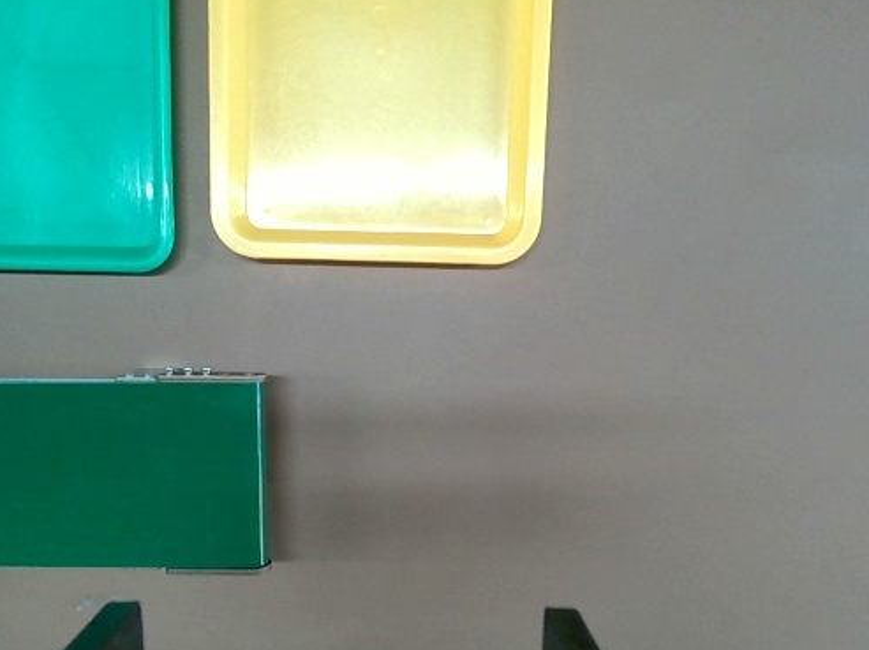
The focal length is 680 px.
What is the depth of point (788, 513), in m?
0.60
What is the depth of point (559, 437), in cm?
59.7
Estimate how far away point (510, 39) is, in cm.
54.9
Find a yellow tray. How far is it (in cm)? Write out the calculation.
Pixel: (379, 78)
Endpoints: (210, 107), (545, 107)
Size in the image = 545 - 210 = 335 px
Actual size: about 26.4 cm
Depth = focal length * actual size / size in the image = 680 * 26.4 / 335 = 53.6 cm
